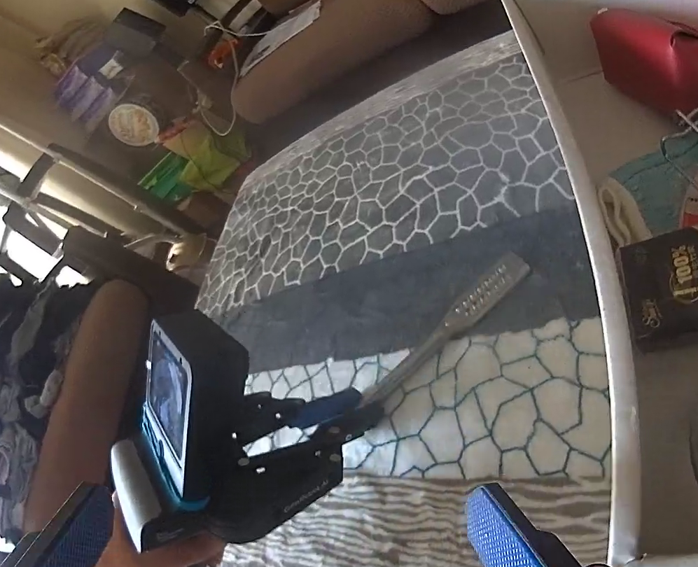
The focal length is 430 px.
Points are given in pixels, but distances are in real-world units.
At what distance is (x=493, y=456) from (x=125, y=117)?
6.005 feet

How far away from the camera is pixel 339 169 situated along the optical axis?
50.6cm

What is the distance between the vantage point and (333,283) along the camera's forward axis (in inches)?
15.94

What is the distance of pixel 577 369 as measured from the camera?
0.222 meters

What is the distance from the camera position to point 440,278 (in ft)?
1.069

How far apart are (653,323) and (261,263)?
1.400 feet

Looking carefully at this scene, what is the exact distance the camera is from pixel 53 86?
1.501 meters

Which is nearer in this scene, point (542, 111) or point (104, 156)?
point (542, 111)

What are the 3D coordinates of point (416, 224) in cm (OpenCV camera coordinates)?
(6.0, -5.2, 37.3)

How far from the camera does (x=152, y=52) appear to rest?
1.523 m

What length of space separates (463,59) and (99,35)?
5.981 feet

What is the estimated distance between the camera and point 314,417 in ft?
0.958

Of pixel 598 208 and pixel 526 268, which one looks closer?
pixel 598 208

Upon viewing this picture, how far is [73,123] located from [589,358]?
2066mm

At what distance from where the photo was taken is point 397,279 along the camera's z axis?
1.164ft

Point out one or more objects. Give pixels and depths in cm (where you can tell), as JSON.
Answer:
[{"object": "box wall", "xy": [611, 313], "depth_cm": 12.3}, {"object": "black carton", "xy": [671, 299]}, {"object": "red pouch", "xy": [664, 61]}]

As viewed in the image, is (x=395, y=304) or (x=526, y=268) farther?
(x=395, y=304)

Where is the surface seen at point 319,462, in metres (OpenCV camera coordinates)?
(-0.016, 0.107, 0.243)
